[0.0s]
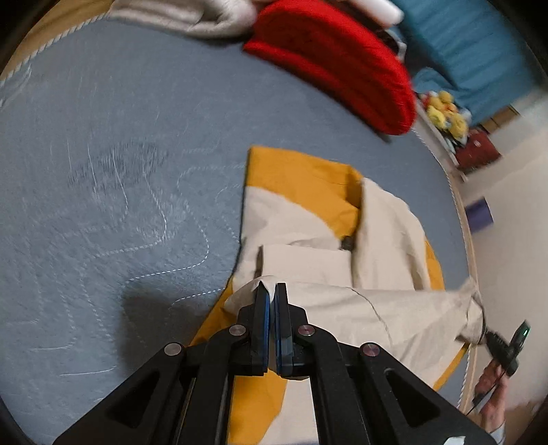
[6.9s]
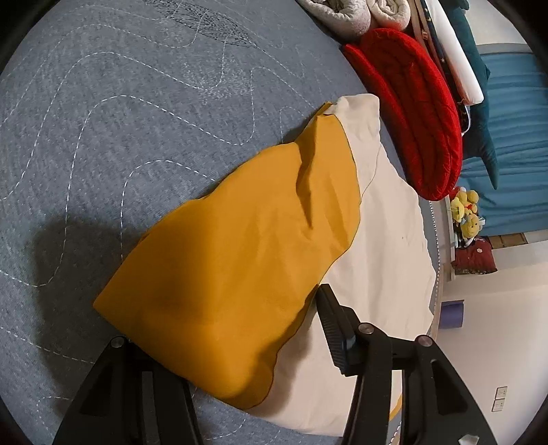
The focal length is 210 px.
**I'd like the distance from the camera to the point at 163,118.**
The distance between the camera and the point at 163,118 comes out to 103 mm.

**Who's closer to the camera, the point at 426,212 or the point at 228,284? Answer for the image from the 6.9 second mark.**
From the camera's viewpoint, the closer of the point at 426,212 and the point at 228,284 is the point at 228,284.

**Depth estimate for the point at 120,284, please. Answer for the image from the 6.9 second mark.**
The camera sees the point at 120,284 at a depth of 68 mm.

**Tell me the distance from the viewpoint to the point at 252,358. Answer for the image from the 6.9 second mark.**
The point at 252,358 appears at a camera distance of 87 mm.

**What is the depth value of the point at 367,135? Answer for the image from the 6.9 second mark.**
The distance between the camera and the point at 367,135 comes out to 216 mm.

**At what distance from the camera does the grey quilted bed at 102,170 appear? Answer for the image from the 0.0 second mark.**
The z-distance from the camera to the grey quilted bed at 102,170 is 185 mm.

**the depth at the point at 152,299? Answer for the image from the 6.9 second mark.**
The camera is separated from the point at 152,299 by 69 mm.

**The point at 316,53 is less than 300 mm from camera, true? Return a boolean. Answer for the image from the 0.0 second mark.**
False

